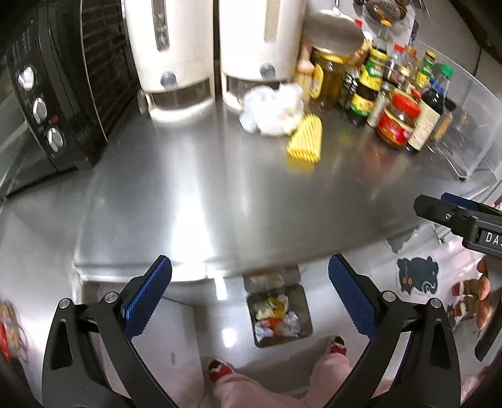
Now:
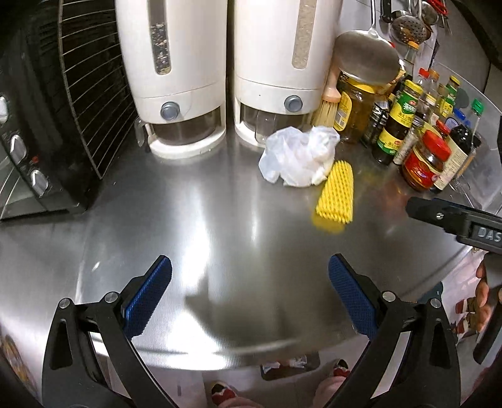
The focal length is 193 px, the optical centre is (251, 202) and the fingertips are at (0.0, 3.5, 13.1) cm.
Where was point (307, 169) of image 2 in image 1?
[278, 119]
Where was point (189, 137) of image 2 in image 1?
[184, 104]
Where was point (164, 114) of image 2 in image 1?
[163, 81]
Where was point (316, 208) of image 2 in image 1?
[288, 150]
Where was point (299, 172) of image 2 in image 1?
[272, 122]
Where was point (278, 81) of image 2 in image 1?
[253, 53]
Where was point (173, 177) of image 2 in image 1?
[169, 140]
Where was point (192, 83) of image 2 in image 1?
[186, 57]
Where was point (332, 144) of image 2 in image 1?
[298, 96]
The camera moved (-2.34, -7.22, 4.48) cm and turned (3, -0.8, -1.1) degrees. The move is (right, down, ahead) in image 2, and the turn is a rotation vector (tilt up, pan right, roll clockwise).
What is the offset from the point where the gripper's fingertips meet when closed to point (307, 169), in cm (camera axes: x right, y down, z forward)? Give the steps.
In image 1: (278, 119)
Lens distortion: too large to triangulate
Estimated depth ≈ 24.0 cm
Right of the camera ≈ 7.3 cm
Down from the camera ≈ -4.2 cm
From the fingertips = (right, down, depth) - fingertips = (7.3, -4.2, 24.0) - (0.0, 3.5, 13.1) = (7.3, -7.7, 10.9) cm
Would the fingertips close on that exact spot? no
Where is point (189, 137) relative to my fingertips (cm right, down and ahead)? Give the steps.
In image 1: (184, 104)
Lens distortion: too large to triangulate
Estimated depth ≈ 29.8 cm
Right of the camera ≈ -10.2 cm
Down from the camera ≈ -10.7 cm
From the fingertips = (right, down, depth) - fingertips = (-10.2, -10.7, 29.8) - (0.0, 3.5, 13.1) = (-10.2, -14.2, 16.7) cm
Would the fingertips close on that exact spot? no
